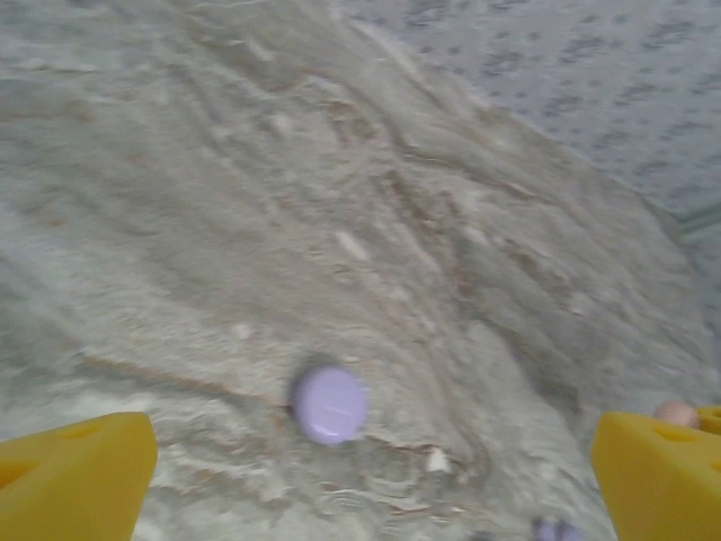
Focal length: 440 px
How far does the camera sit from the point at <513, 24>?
47.4 cm.
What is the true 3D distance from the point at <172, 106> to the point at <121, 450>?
28.1 cm.
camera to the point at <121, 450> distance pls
8.3 cm.
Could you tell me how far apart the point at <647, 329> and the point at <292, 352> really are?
51.8 cm.
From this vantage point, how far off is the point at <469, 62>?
52.2 cm.
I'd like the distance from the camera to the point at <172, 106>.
30.5 cm.
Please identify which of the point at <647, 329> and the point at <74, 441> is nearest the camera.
The point at <74, 441>.
